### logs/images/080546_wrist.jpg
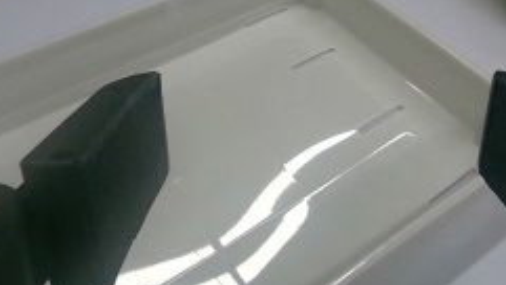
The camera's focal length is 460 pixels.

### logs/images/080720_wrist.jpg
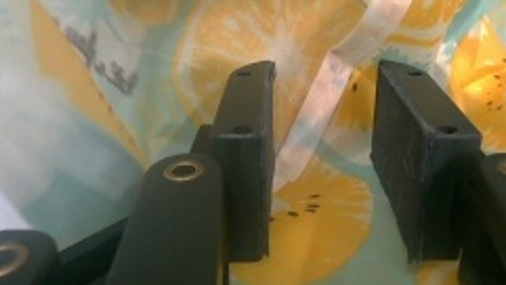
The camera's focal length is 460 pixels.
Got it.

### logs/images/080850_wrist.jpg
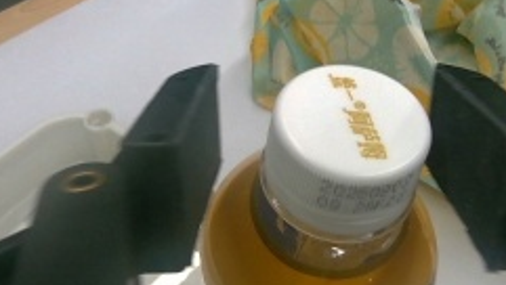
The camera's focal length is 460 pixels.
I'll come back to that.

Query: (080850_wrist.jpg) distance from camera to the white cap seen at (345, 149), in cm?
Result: about 7.6 centimetres
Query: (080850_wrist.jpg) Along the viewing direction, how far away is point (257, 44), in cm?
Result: about 34.5 centimetres
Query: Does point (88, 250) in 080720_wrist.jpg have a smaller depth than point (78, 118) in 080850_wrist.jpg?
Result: yes
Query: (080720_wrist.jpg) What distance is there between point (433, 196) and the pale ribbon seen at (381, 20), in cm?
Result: about 3.2 centimetres
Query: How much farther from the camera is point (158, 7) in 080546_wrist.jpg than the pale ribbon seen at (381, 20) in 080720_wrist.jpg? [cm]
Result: 20.6 centimetres
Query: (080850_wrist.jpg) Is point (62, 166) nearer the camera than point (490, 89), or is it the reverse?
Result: point (490, 89)
